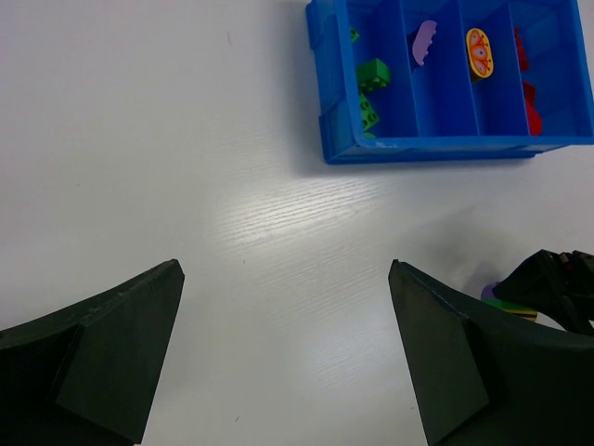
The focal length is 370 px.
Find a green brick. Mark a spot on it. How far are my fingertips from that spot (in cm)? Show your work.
Where the fingertips would meet: at (284, 268), depth ≈ 14.9 cm
Green brick: at (374, 74), depth ≈ 39.1 cm
Ahead = object depth − fingertip depth = 39.1 − 14.9 = 24.2 cm
Right of the fingertips ≈ 8.6 cm
Down from the fingertips ≈ -17.9 cm
Total distance = √(ahead² + right² + down²) = √(24.2² + 8.6² + (-17.9)²) = 31.3 cm
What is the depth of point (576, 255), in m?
0.37
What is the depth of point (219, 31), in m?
0.38
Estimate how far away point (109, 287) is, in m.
0.32
